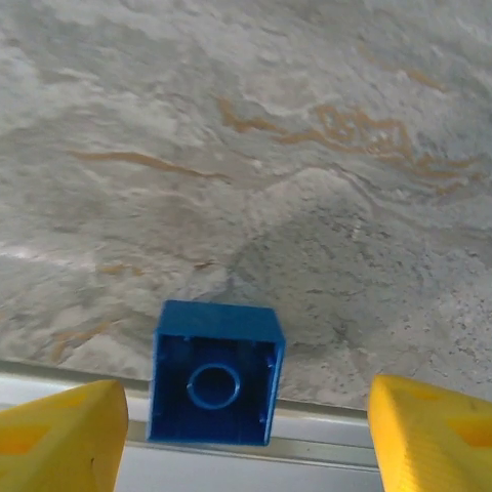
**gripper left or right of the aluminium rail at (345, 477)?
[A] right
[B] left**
[B] left

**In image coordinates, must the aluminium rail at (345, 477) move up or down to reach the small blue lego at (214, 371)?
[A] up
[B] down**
[A] up

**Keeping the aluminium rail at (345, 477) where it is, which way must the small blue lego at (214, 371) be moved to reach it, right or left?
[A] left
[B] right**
[B] right

